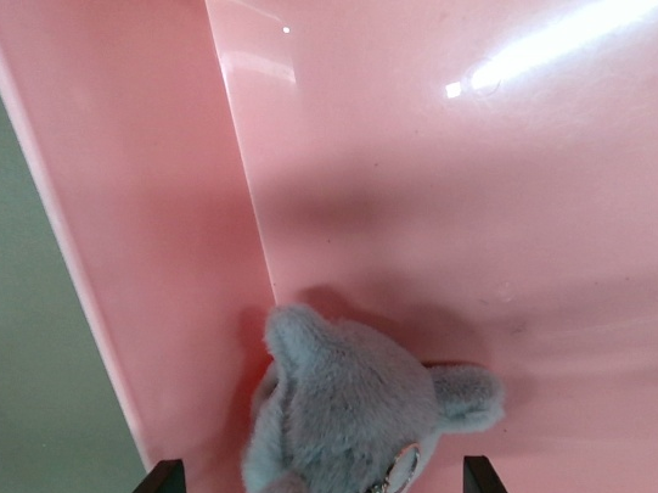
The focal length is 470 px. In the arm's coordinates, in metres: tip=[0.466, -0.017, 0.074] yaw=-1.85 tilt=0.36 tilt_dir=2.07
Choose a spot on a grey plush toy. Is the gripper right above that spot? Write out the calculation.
Grey plush toy: pixel (350, 416)
Going straight down, the gripper lands at: (328, 456)
Error right in the image ≈ 0.005 m
Error up in the image ≈ 0.010 m
Image right, in the arm's axes = (cos(yaw), sin(yaw)) = (cos(-1.85), sin(-1.85)) = (-0.276, -0.961)
Image up, in the arm's axes = (-sin(yaw), cos(yaw)) = (0.961, -0.276)
Move = error right × image right + error up × image up = 0.005 × (-0.276, -0.961) + 0.010 × (0.961, -0.276) = (0.008, -0.008) m
Target = tip + move = (0.466, -0.017) + (0.008, -0.008) = (0.474, -0.025) m
Length of the move = √(0.008² + (-0.008)²) = 0.011 m
Lined up (within 0.02 m)? 0.011 < 0.02, so yes
